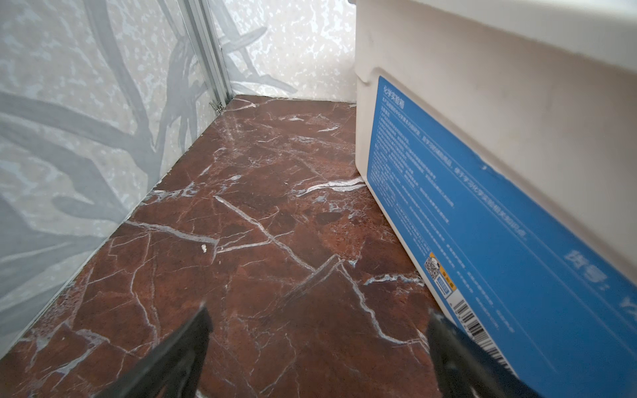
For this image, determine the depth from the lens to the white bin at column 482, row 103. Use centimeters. I'd estimate 9.2cm.
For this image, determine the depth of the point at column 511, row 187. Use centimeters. I'd estimate 9.1cm.
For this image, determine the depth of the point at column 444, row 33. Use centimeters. I'd estimate 10.0cm.
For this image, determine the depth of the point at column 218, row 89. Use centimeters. I'd estimate 42.1cm.
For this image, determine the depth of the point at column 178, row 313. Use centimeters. I'd estimate 17.3cm.
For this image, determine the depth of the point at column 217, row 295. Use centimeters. I'd estimate 18.2cm.
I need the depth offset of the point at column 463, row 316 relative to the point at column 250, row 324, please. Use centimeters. Around -2.6cm, I think.
